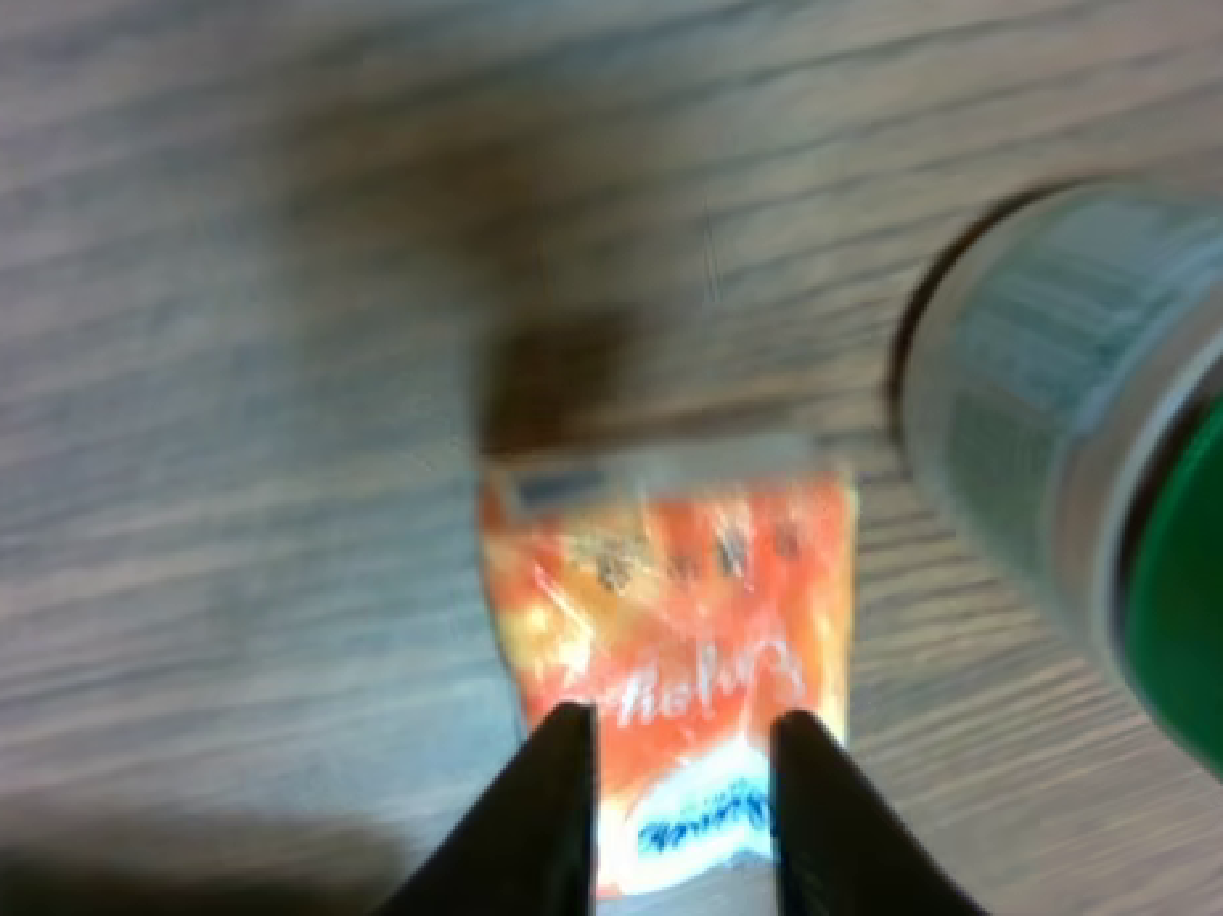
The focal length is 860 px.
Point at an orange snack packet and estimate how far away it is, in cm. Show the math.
Position in the image: (668, 549)
Edges: (519, 686), (845, 645)
Size in the image = √((845 - 519)² + (686 - 645)²) = 329 px
Actual size ≈ 4.6 cm
Depth = focal length × actual size / size in the image = 860 × 4.6 / 329 = 12.0 cm
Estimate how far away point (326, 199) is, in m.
0.12
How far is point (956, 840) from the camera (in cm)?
19.8
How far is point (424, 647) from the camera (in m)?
0.15
